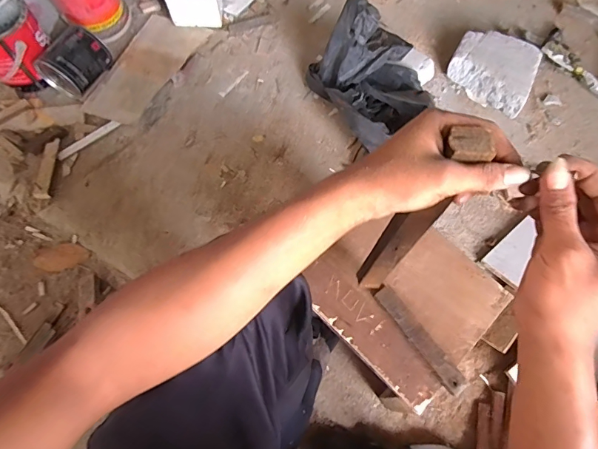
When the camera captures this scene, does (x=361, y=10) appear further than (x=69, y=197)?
No

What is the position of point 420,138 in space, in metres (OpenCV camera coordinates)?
(0.089, -0.063, 0.295)

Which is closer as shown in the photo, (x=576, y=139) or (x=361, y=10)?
(x=361, y=10)

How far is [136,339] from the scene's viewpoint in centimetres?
30.5

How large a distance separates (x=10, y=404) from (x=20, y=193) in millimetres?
795

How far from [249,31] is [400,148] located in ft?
3.052

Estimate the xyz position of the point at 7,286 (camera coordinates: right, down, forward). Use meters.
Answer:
(-0.582, 0.125, 0.881)

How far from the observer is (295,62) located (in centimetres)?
104.6

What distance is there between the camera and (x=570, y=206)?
0.883 feet

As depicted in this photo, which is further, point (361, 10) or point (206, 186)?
point (206, 186)

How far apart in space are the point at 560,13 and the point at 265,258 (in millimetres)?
1265

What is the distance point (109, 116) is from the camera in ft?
3.199

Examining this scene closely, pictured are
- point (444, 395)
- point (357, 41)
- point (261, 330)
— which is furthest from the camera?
point (357, 41)

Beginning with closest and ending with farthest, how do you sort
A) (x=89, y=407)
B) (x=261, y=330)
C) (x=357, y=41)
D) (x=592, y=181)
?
(x=592, y=181) < (x=89, y=407) < (x=261, y=330) < (x=357, y=41)

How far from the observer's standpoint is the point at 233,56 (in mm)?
1058

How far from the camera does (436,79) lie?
1.019m

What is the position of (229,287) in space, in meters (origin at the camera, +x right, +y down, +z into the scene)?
(-0.050, 0.046, 0.311)

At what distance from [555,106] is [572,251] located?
0.914 metres

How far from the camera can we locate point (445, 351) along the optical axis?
0.561 m

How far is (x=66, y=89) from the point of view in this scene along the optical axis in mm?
996

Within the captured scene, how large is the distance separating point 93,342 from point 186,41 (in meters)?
0.947

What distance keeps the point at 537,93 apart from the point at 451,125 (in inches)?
35.72

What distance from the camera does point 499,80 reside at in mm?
941
